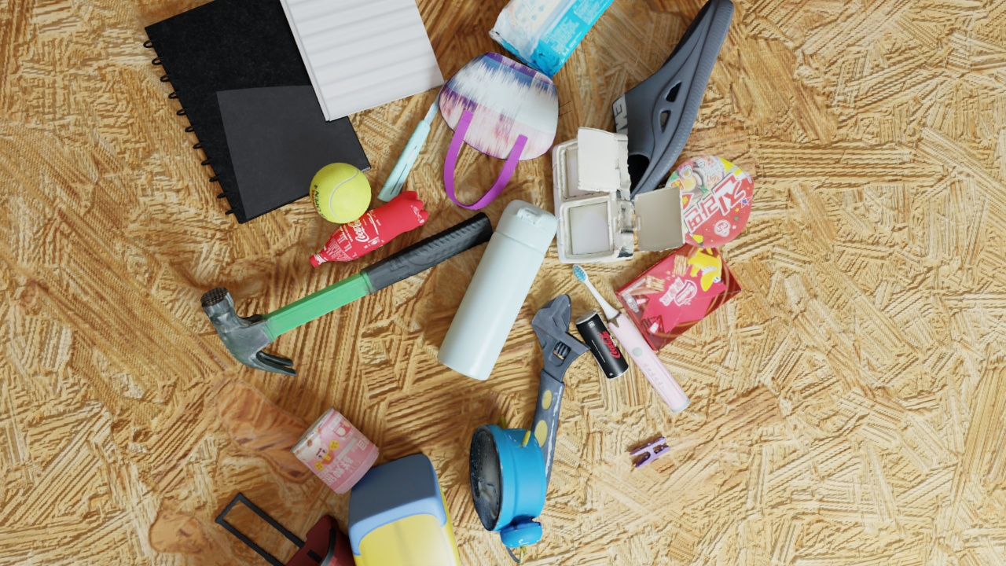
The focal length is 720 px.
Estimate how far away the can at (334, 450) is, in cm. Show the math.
Edge pixels: (309, 427), (363, 476)
True size across the line of sight ≈ 8.2 cm
Size in pixels = √((363 - 309)² + (476 - 427)²) = 73 px
Depth = focal length · true size / size in pixels = 720 · 8.2 / 73 = 80.9 cm
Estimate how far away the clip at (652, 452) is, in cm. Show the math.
Edge pixels: (634, 464), (669, 447)
True size across the line of sight ≈ 4.9 cm
Size in pixels = √((669 - 634)² + (464 - 447)²) = 39 px
Depth = focal length · true size / size in pixels = 720 · 4.9 / 39 = 90.5 cm
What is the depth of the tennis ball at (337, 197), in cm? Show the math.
Edge pixels: (309, 193), (371, 193)
True size across the line of sight ≈ 6.8 cm
Size in pixels = 371 - 309 = 62 px
Depth = focal length · true size / size in pixels = 720 · 6.8 / 62 = 79.0 cm
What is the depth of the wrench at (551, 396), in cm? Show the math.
Edge pixels: (551, 300), (548, 483)
True size across the line of sight ≈ 21.7 cm
Size in pixels = √((551 - 548)² + (483 - 300)²) = 183 px
Depth = focal length · true size / size in pixels = 720 · 21.7 / 183 = 85.4 cm
